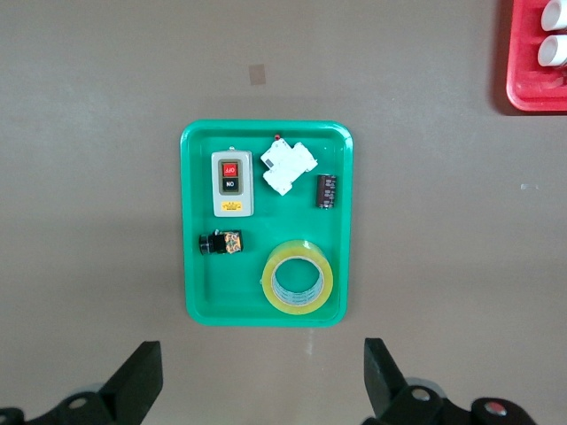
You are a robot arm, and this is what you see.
> In what sideways direction, relative to this photo, does the green tray located at (225,296) have to be moved to line up with the gripper?
right
> Can you tell me whether the tape located at (288,301) is more than 19 centimeters from the gripper's fingertips in a straight line? True or false?
true
> Does 65 centimeters of forward motion overshoot the green tray located at (225,296), in terms of where the gripper's fingertips end up? True or false?
true
